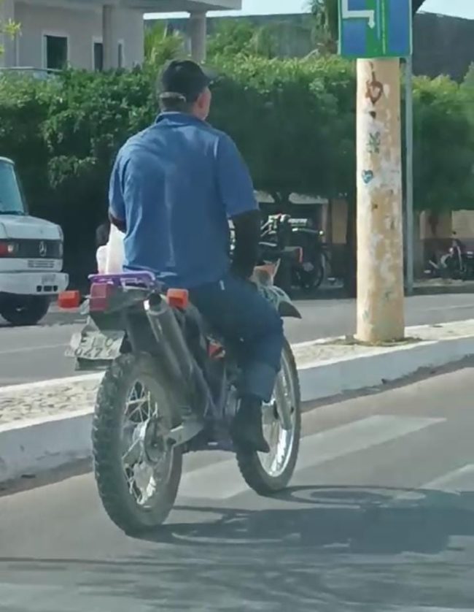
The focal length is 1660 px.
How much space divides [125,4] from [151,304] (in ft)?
115

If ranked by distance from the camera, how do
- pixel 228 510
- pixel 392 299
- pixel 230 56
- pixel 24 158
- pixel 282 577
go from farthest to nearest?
pixel 230 56
pixel 24 158
pixel 392 299
pixel 228 510
pixel 282 577

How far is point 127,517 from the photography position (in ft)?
24.2

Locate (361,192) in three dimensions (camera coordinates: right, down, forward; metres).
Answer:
(1.17, -1.07, 15.66)

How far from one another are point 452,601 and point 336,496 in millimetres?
2211

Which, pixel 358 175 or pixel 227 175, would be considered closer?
pixel 227 175

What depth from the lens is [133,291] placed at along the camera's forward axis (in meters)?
7.34

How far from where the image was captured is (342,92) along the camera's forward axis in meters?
38.8

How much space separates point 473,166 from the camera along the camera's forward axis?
41062 mm

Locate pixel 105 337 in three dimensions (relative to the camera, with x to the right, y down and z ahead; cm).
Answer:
(-59, 14, 745)

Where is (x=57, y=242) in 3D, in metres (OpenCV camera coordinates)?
(-2.62, -0.93, 24.16)

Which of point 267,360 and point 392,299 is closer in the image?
point 267,360

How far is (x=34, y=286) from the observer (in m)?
23.4

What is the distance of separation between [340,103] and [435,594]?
32.9 m

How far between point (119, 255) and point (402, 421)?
337cm

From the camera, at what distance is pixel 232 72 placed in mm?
37094

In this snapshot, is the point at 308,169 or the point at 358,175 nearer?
the point at 358,175

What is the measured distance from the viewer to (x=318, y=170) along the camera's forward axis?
124 feet

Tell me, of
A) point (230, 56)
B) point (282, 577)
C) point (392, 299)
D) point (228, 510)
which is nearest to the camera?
point (282, 577)

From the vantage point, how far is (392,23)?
50.9 ft

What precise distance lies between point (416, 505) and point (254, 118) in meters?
28.8

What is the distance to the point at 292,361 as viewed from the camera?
28.4ft

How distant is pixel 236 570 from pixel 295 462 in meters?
2.04
